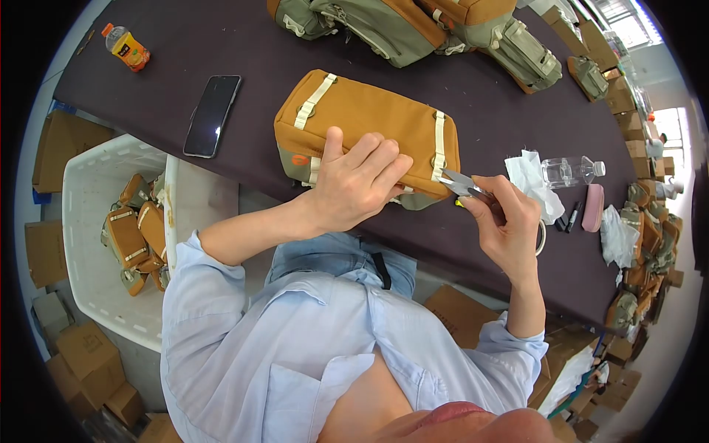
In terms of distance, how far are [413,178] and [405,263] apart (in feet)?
1.34

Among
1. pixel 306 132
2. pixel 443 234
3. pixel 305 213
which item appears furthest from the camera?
pixel 443 234

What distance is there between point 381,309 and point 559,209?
47.1 centimetres

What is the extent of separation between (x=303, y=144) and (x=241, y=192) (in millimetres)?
966

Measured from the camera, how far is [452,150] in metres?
0.24

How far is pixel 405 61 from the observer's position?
312 mm

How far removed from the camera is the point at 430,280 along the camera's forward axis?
1205mm

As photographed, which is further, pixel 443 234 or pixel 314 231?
pixel 443 234

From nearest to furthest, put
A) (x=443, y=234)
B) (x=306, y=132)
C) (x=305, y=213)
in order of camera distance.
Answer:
1. (x=306, y=132)
2. (x=305, y=213)
3. (x=443, y=234)

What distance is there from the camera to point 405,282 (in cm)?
56.8

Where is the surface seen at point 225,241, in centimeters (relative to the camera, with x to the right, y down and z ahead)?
(-17.9, 2.8, 25.4)

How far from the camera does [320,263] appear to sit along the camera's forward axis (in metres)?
0.47

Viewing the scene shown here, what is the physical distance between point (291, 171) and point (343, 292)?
163mm

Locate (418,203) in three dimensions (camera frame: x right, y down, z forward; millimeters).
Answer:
(73, -22, 297)

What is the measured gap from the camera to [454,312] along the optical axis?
94.5 centimetres

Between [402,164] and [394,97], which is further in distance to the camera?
[394,97]

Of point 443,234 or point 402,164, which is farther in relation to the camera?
point 443,234

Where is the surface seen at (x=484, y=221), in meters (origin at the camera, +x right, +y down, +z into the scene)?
(0.126, 0.002, 0.214)

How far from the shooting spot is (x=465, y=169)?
15.54 inches

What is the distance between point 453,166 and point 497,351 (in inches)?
11.44

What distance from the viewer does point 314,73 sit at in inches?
9.30

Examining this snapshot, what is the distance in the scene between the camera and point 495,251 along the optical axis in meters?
0.20

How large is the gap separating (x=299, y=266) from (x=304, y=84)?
363 millimetres
